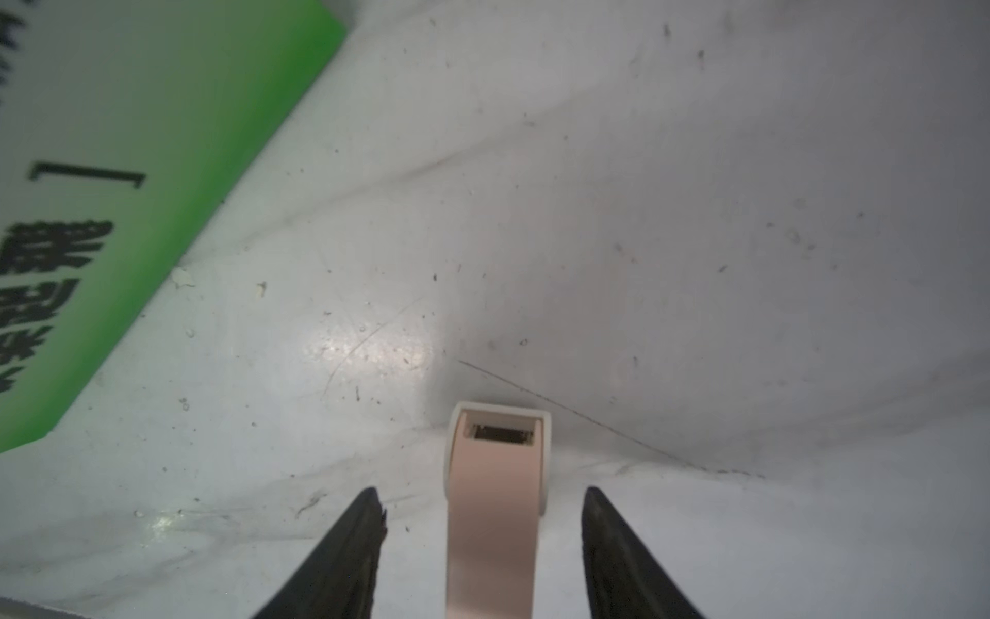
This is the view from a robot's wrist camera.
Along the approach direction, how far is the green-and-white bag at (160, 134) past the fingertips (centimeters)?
Looks like 1.7 cm.
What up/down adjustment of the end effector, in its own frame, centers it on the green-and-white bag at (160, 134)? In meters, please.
It's 0.086 m up in the gripper's frame.
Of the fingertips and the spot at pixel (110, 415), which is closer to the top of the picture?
The spot at pixel (110, 415) is nearer the top of the picture than the fingertips.
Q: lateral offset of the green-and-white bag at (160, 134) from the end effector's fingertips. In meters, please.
My estimate is 0.068 m left.
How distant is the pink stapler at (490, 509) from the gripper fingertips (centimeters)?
It's 0.8 cm.
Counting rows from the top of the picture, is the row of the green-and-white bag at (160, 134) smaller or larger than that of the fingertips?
The row number is smaller for the green-and-white bag at (160, 134).
